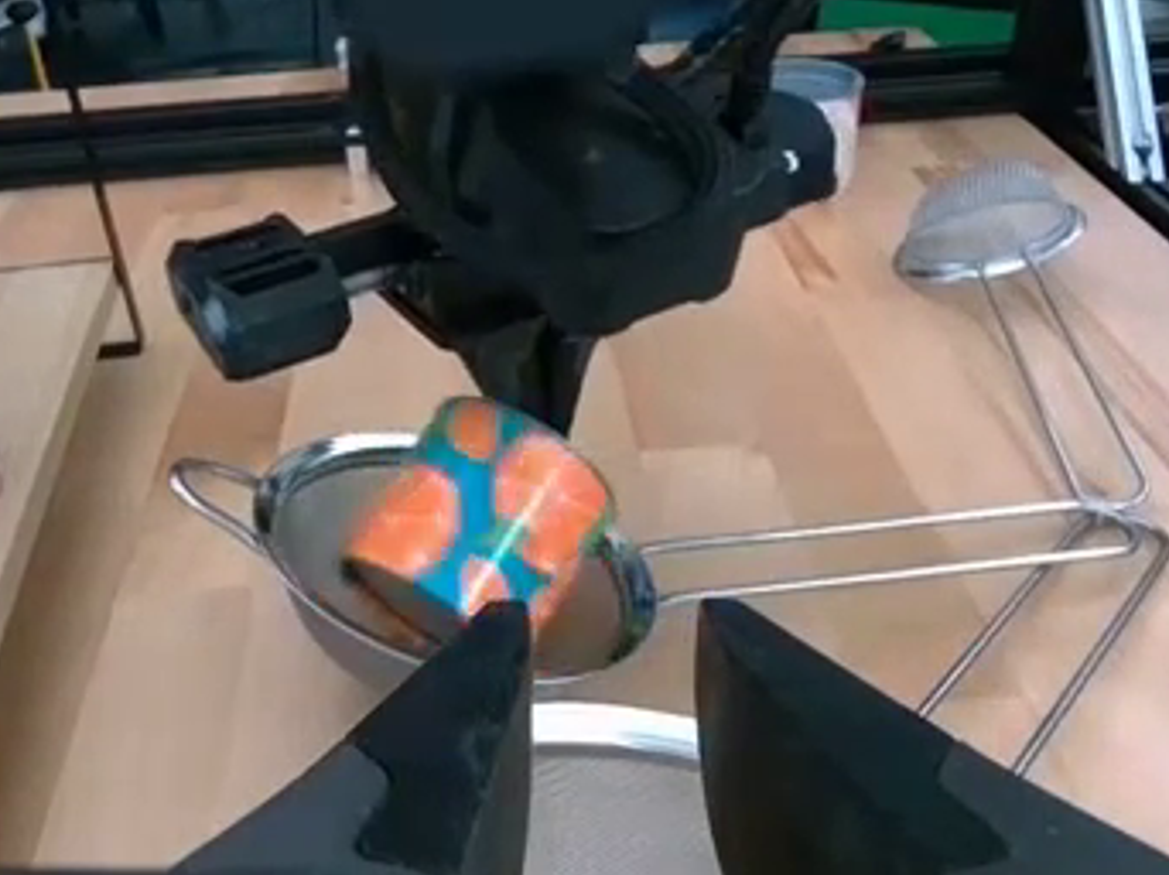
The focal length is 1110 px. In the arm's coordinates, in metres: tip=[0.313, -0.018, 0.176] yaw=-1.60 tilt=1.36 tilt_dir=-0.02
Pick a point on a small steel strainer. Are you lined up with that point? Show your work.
Small steel strainer: pixel (299, 558)
Spot straight below the gripper: below the image
Offset right in the image ≈ -0.071 m
Offset up in the image ≈ 0.156 m
Image right, in the arm's axes = (cos(yaw), sin(yaw)) = (cos(-1.60), sin(-1.60)) = (-0.029, -1.000)
Image up, in the arm's axes = (-sin(yaw), cos(yaw)) = (1.000, -0.029)
Move = offset right * image right + offset up * image up = -0.071 * (-0.029, -1.000) + 0.156 * (1.000, -0.029) = (0.158, 0.066) m
Goal = tip + move = (0.313, -0.018) + (0.158, 0.066) = (0.471, 0.048) m
Distance to move = sqrt(0.158^2 + 0.066^2) = 0.171 m
Lined up (within 0.02 m)? 0.171 >= 0.02, so no
